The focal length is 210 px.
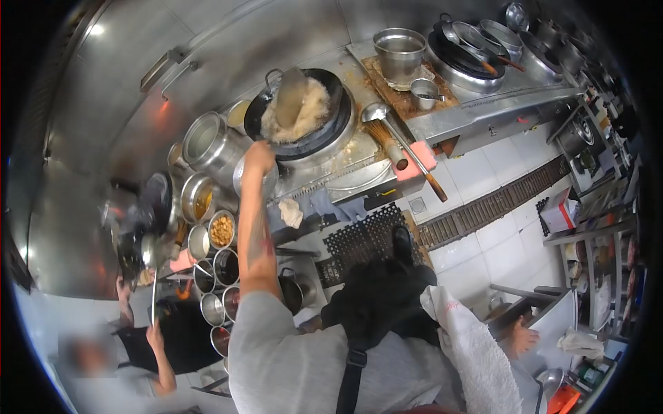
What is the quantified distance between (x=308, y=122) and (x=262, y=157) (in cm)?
41.8

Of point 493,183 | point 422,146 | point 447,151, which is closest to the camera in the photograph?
point 422,146

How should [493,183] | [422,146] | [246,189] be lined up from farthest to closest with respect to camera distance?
[493,183] > [422,146] > [246,189]

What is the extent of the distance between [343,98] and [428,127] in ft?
1.270

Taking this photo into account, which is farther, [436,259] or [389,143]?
[436,259]

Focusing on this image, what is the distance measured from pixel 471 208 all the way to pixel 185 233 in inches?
77.11

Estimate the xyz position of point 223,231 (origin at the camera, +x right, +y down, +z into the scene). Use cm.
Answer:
(-45.0, 7.3, 80.7)

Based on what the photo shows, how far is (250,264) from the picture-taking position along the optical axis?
39.7 cm

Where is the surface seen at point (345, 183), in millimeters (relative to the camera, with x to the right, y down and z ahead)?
(52, -110, 750)

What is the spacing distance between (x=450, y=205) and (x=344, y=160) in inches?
39.74

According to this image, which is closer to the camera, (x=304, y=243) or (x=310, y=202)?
(x=310, y=202)

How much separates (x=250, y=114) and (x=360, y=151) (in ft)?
1.655

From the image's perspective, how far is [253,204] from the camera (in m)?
0.415

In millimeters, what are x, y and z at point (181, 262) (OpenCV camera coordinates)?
(-811, 260, 924)

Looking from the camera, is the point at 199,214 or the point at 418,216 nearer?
the point at 199,214

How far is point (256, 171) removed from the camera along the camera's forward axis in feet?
1.375

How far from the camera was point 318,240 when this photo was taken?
5.168ft

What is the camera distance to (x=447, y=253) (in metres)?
1.324

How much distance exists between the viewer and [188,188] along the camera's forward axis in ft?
2.722

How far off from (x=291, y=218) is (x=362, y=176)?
0.299m

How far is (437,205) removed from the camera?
55.14 inches

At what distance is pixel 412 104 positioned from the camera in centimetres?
77.7

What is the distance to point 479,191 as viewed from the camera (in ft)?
4.394
